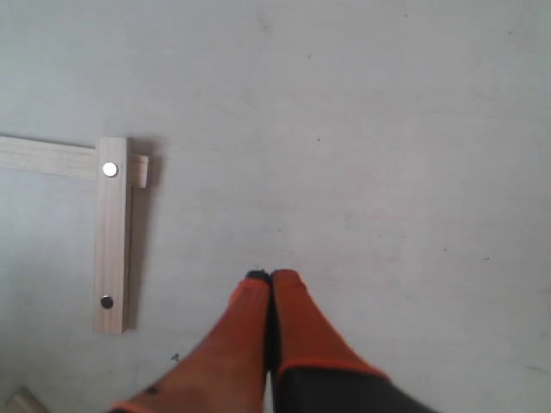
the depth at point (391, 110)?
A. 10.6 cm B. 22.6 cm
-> B
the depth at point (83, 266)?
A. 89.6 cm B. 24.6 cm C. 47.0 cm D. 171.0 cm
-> B
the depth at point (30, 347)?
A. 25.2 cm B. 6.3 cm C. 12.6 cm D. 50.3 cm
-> A
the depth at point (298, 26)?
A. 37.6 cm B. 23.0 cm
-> B
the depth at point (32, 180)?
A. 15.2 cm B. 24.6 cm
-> B
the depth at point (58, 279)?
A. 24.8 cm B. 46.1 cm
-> A
